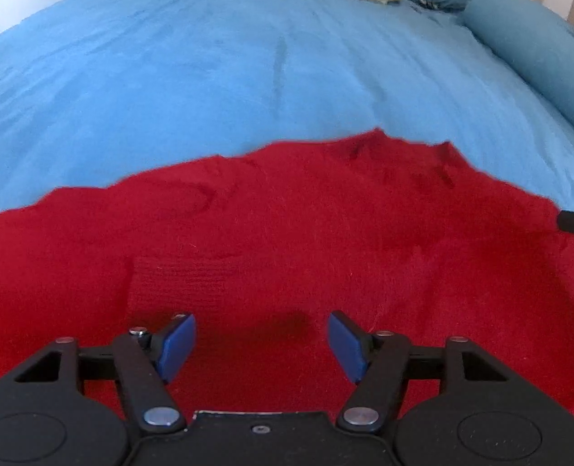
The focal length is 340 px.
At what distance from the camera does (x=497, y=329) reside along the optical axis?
7.20 inches

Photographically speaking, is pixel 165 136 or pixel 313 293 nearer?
pixel 313 293

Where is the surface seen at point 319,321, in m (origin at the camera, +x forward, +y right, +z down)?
(0.172, 0.018, 0.047)

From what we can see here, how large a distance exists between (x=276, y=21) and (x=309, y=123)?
0.34 metres

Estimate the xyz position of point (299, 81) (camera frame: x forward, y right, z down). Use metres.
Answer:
(0.347, 0.016, -0.171)

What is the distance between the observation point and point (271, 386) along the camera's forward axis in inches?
5.80

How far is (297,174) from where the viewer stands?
23.8cm

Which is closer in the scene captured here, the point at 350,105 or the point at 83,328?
the point at 83,328

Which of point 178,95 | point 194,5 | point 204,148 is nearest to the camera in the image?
point 204,148

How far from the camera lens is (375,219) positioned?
22.3 centimetres

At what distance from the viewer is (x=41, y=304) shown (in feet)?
0.48

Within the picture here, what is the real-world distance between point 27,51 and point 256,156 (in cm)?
44.7

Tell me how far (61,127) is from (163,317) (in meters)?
0.22

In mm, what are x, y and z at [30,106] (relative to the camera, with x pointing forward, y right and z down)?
(260, -273, -140)

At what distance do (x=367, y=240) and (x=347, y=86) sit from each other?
23.1 centimetres

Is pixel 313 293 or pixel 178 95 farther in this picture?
pixel 178 95

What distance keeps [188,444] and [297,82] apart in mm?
361

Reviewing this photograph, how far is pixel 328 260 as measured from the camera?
0.20m

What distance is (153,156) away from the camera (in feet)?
0.77

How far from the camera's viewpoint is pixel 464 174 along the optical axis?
0.928ft

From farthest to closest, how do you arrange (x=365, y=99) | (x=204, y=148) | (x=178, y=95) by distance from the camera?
1. (x=365, y=99)
2. (x=178, y=95)
3. (x=204, y=148)

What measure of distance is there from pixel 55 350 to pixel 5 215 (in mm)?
176

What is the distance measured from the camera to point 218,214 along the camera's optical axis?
20.4 cm
